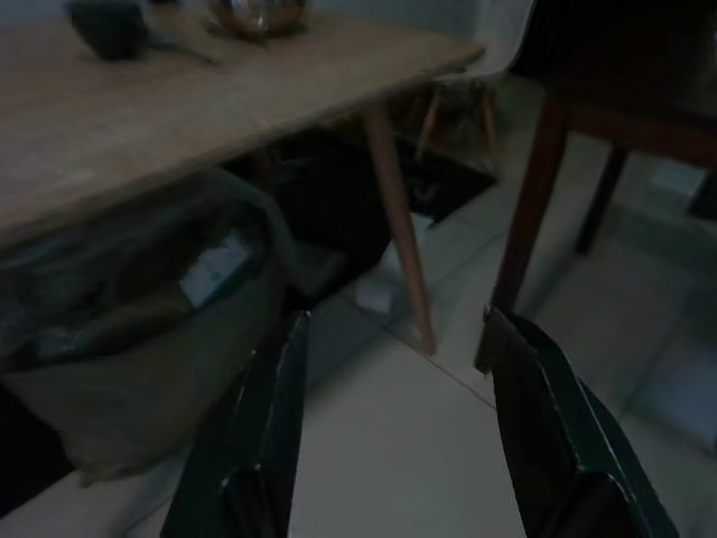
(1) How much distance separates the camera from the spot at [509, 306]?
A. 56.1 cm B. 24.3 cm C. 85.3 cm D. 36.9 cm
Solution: C
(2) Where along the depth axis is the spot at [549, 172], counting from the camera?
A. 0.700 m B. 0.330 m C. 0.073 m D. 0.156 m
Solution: A
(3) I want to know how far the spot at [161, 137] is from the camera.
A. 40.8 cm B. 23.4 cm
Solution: A
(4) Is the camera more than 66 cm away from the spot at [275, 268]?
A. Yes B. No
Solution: A
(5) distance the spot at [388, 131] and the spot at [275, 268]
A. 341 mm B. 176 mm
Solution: A
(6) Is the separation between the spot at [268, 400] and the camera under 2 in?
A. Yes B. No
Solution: B
